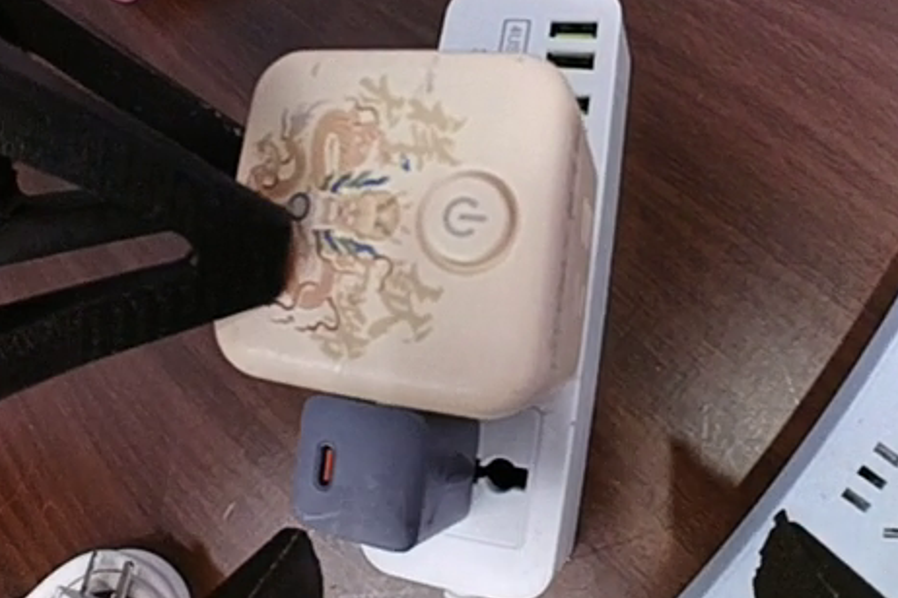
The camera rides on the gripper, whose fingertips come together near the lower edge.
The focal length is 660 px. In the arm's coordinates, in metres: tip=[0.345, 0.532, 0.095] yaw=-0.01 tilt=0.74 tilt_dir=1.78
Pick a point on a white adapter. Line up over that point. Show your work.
White adapter: pixel (512, 542)
Where the gripper would land: (597, 504)
Error right in the picture ~ -0.016 m
Error up in the picture ~ -0.005 m
Picture right, in the arm's axes = (cos(yaw), sin(yaw)) = (cos(-0.01), sin(-0.01)) = (1.000, -0.010)
Picture up, in the arm's axes = (-sin(yaw), cos(yaw)) = (0.010, 1.000)
Move = error right * picture right + error up * picture up = -0.016 * (1.000, -0.010) + (-0.005) * (0.010, 1.000) = (-0.016, -0.005) m
Target = tip + move = (0.345, 0.532) + (-0.016, -0.005) = (0.329, 0.527) m
Distance to move = sqrt((-0.016)**2 + (-0.005)**2) = 0.017 m
Lined up already (within 0.02 m)? 0.017 < 0.02, so yes
